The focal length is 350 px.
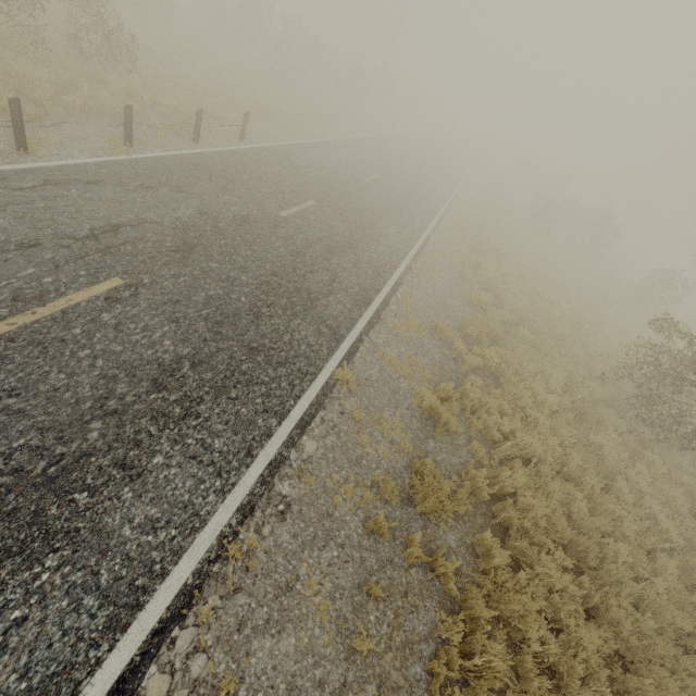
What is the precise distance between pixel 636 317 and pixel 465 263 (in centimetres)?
1248

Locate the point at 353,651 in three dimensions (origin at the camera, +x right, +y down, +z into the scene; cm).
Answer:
(7, 335, 384)

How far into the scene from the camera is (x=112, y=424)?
13.7ft

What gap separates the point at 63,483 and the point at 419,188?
19.9 metres

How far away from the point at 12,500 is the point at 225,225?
258 inches

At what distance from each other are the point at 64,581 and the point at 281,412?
2.93 meters

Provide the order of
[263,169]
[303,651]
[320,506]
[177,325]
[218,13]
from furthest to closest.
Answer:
[218,13], [263,169], [177,325], [320,506], [303,651]

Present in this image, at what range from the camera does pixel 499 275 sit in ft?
46.4

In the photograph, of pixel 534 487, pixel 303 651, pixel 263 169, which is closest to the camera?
pixel 303 651

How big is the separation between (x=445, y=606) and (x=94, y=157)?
11.5m

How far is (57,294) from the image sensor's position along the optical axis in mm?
5043

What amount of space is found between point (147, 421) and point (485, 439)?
6271 mm

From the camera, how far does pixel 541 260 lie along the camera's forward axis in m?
19.2

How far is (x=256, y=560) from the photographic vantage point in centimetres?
405

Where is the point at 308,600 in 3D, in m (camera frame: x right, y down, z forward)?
(-0.45, 2.90, 3.99)

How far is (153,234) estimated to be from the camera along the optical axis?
690cm

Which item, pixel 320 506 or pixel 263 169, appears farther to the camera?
pixel 263 169

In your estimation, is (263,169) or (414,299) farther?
(263,169)

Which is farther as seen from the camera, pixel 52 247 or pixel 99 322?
pixel 52 247

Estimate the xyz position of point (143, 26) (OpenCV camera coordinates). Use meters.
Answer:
(-10.91, -17.10, 18.52)

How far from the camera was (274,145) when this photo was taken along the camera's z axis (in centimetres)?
1424

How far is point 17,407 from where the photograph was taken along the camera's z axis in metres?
3.86

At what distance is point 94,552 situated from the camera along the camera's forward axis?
3.35 metres
